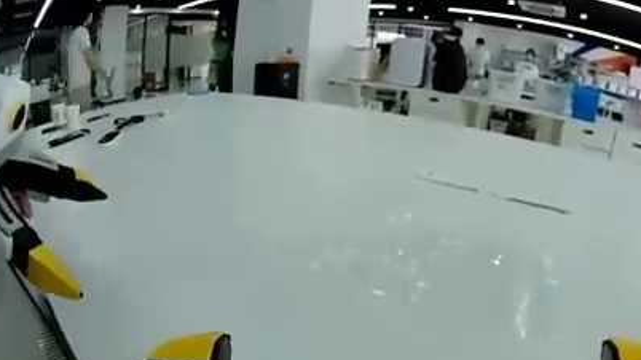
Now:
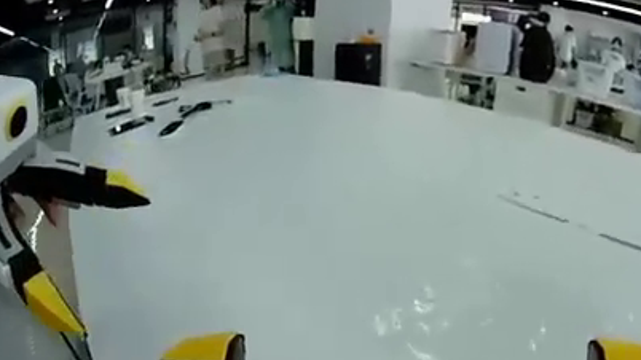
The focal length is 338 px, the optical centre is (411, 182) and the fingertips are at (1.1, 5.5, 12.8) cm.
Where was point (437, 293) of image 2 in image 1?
[376, 261]
